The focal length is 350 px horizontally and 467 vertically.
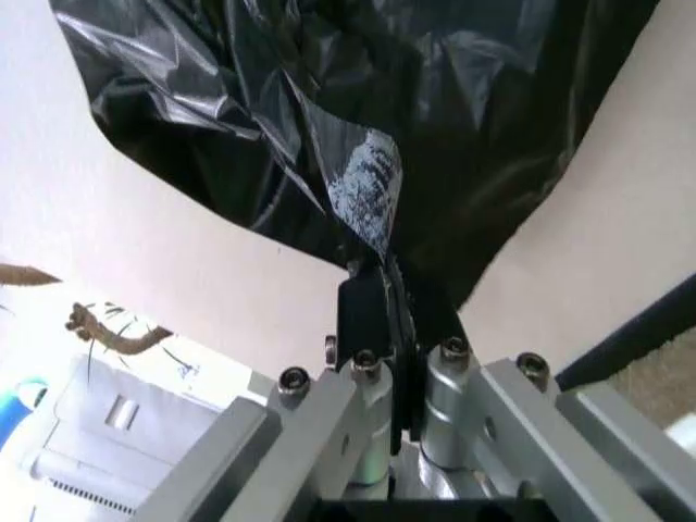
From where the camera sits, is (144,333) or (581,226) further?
(144,333)

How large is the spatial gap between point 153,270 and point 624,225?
25.38 inches

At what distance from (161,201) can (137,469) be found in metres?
0.90

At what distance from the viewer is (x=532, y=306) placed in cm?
46.8

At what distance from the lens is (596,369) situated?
502mm

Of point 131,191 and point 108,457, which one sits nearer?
point 131,191

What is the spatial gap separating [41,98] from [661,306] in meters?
0.77

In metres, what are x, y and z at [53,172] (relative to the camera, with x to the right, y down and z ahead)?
(-0.409, -0.096, 0.492)

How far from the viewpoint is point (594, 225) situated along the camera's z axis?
0.39 m

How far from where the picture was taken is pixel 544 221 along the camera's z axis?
0.40 m

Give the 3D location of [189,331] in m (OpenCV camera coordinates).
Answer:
(-0.287, 0.093, 0.653)

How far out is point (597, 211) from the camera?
0.38 meters

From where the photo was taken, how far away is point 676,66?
0.956 feet

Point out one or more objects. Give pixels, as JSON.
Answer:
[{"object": "bag", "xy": [364, 179]}]

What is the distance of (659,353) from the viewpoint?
0.45m

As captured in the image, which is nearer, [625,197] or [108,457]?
[625,197]

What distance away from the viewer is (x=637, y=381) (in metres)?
0.47

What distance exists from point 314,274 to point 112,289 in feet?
1.26
